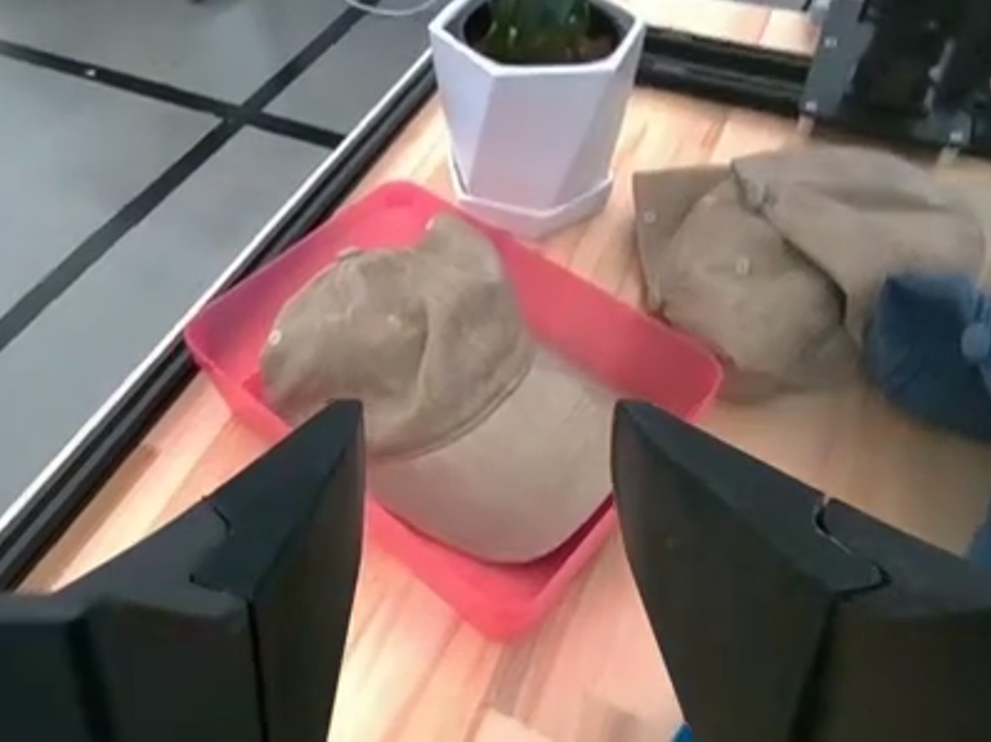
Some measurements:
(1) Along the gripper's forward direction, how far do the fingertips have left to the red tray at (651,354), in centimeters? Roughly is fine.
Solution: 33 cm
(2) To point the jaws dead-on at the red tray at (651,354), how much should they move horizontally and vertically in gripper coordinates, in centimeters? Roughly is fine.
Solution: right 12 cm, down 13 cm
